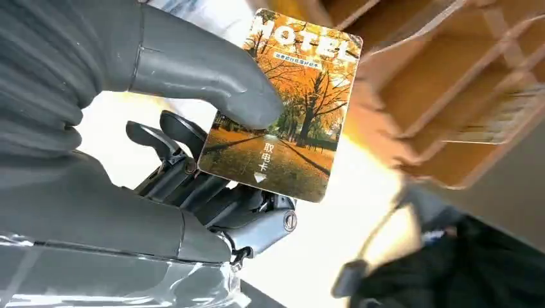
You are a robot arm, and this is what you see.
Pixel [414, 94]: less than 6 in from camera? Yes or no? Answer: no
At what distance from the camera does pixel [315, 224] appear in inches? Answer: Close to 16 in.
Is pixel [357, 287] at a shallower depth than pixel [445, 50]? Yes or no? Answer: no
